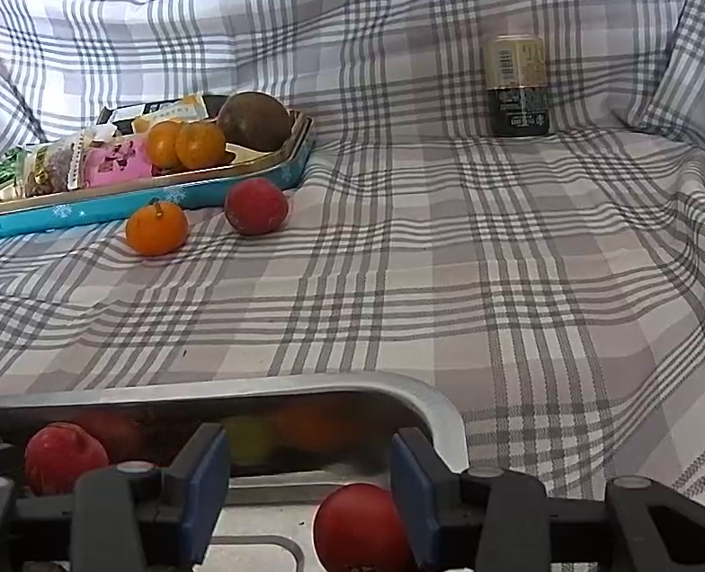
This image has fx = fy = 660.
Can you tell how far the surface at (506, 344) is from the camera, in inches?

Approx. 11.9 inches.

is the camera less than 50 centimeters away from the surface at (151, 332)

Yep.

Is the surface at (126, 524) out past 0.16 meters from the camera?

Nope.

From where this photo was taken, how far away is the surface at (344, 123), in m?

Approx. 0.674 meters.

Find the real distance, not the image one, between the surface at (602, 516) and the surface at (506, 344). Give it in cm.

Approx. 21.9 centimeters.

